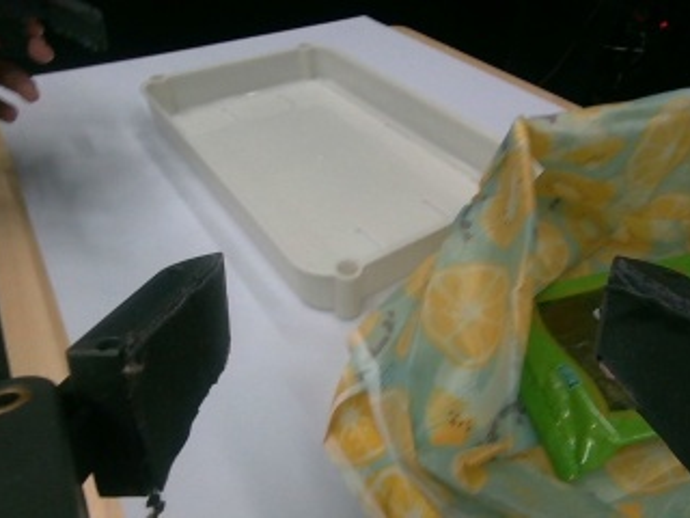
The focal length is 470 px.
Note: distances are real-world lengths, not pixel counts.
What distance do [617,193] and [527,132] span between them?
8.4 cm

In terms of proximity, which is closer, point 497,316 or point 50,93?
point 497,316

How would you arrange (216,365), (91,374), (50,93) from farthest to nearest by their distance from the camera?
(50,93), (216,365), (91,374)

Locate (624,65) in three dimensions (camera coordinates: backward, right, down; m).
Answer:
(-1.689, 1.041, -0.720)

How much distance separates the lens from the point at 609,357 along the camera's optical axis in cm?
8.8

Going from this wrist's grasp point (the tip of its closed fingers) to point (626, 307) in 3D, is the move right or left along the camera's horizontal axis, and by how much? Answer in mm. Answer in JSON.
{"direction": "right", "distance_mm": 37}

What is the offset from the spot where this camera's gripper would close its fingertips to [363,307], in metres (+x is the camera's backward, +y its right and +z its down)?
(-0.172, -0.002, 0.021)

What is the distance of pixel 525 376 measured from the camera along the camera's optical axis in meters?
0.24

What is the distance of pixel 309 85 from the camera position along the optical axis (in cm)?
52.6

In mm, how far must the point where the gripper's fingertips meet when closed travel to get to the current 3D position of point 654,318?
52

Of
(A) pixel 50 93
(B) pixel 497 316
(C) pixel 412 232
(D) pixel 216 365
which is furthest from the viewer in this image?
(A) pixel 50 93

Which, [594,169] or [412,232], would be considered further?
[412,232]

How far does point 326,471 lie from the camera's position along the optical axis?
22.8 centimetres

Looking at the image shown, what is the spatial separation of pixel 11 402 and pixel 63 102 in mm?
522

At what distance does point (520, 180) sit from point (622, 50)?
1.80m

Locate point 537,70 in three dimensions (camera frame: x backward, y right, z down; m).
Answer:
(-1.578, 0.665, -0.650)

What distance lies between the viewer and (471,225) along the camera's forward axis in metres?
0.22

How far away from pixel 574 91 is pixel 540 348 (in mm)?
1639

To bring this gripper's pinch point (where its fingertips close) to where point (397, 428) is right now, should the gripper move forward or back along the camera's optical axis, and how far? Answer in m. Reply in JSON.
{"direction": "forward", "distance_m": 0.064}

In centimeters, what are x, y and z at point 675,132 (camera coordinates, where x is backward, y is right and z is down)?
(-22.5, 16.6, -6.3)

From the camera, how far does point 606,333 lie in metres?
0.09

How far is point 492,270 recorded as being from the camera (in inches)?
7.99

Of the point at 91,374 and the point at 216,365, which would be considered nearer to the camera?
the point at 91,374

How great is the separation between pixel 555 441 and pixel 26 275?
1.074ft

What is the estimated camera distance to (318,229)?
1.157 feet

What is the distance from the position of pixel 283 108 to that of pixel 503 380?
0.39m

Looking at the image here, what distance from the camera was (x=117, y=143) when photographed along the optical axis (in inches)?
17.09
